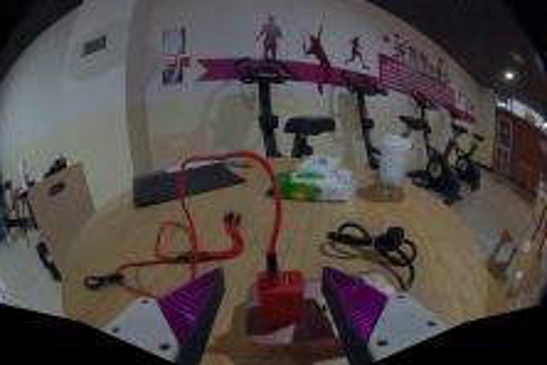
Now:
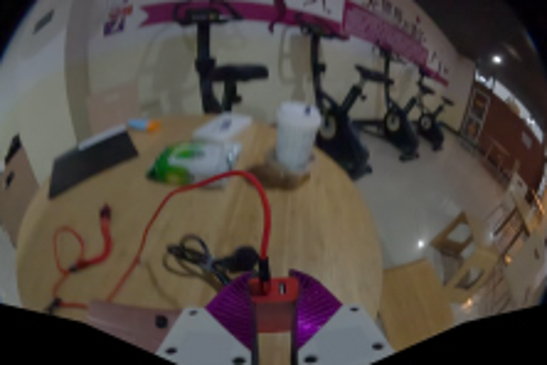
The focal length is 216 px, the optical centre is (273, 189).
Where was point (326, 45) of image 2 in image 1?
[369, 102]
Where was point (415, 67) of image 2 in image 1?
[446, 111]
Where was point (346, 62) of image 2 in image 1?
[388, 117]
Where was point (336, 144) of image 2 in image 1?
hidden
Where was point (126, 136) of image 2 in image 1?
[222, 167]
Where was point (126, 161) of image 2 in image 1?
[235, 184]
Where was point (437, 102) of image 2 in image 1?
[470, 141]
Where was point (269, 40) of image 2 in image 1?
[319, 100]
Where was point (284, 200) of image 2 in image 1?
[395, 209]
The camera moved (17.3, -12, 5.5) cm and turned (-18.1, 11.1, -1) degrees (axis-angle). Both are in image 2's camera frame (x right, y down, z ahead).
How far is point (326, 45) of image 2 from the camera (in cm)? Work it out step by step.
Same point in image 1: (369, 102)
Lens distortion: too large to triangulate
Estimated depth ≈ 205.1 cm
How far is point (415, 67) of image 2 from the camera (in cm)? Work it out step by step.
Same point in image 1: (446, 111)
Lens distortion: too large to triangulate
Estimated depth ≈ 290.2 cm
